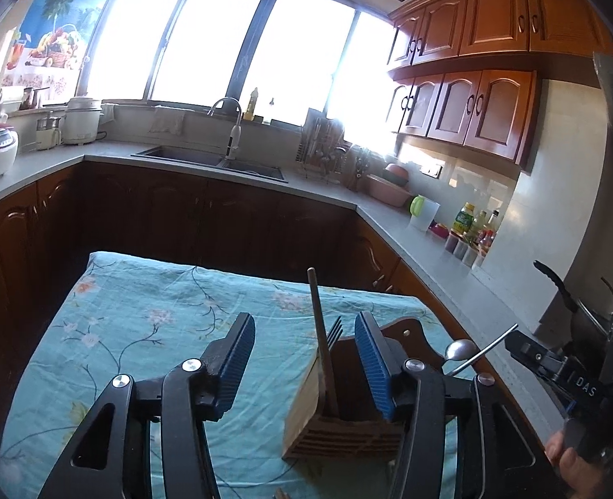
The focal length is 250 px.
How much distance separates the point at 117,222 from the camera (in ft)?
3.299

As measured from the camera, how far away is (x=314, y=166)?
1473 millimetres

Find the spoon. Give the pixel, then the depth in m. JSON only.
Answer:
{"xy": [458, 350], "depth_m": 0.218}

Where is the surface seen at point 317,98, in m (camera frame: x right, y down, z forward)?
(0.086, -1.084, 1.590)

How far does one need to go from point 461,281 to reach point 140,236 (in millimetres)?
1391

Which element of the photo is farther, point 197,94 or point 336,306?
point 197,94

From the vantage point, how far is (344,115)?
167.7 cm

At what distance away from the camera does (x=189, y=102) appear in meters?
1.429

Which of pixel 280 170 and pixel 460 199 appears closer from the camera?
pixel 460 199

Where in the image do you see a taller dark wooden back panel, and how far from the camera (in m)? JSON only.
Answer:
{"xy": [405, 332], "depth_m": 0.208}

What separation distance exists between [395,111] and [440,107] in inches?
18.18

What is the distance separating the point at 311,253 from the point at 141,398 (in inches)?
48.57

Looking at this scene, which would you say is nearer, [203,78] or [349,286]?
[349,286]

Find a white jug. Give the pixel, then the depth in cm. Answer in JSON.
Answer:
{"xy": [425, 212], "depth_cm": 115.7}

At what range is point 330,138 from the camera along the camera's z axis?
139.5 centimetres

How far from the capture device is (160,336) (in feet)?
0.989

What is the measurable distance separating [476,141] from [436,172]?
630 mm

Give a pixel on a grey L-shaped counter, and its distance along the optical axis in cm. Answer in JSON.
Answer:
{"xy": [429, 250], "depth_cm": 90.8}

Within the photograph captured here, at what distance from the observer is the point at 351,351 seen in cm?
20.8

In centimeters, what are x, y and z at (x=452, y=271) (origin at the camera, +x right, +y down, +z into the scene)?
(51.3, 7.6, 77.9)

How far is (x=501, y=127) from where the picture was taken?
67.6 cm

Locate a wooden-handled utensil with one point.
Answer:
(320, 323)

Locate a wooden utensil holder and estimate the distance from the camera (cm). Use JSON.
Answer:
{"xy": [311, 407], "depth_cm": 17.1}
